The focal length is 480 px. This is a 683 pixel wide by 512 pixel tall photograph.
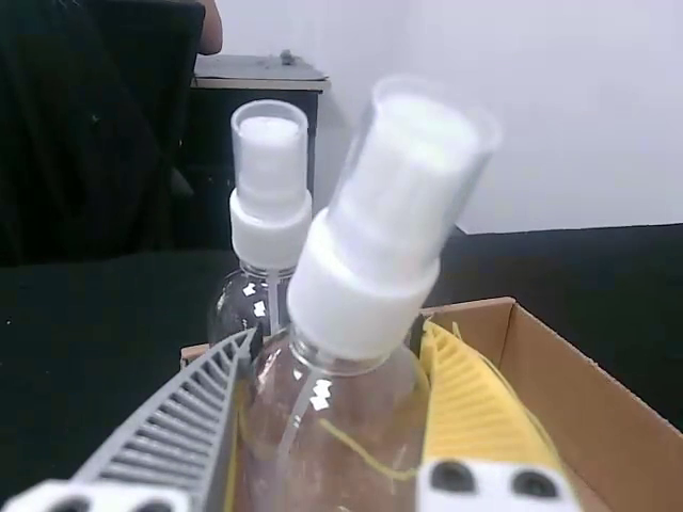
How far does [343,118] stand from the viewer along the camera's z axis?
1.82 metres

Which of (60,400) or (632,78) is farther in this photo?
(632,78)

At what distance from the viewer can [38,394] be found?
0.790 feet

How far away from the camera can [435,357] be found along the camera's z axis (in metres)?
0.11

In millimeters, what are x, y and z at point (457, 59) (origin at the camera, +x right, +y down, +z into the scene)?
(338, -503, 1285)

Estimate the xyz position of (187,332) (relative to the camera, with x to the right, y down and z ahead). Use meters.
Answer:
(-0.086, 0.050, 0.294)

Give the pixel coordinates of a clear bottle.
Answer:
[363, 267]

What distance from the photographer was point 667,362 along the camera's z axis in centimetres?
30.5

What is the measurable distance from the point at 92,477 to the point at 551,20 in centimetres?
113.5

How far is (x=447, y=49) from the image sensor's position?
1.32 metres

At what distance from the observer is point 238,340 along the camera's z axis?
4.56 inches

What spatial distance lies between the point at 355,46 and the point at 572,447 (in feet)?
5.50

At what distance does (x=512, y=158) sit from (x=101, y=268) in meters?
0.97

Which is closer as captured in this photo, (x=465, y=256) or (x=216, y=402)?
(x=216, y=402)

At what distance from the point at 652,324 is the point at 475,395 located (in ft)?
1.04

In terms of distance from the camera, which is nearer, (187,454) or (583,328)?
(187,454)

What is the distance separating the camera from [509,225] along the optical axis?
44.19 inches

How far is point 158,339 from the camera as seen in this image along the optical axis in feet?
0.94
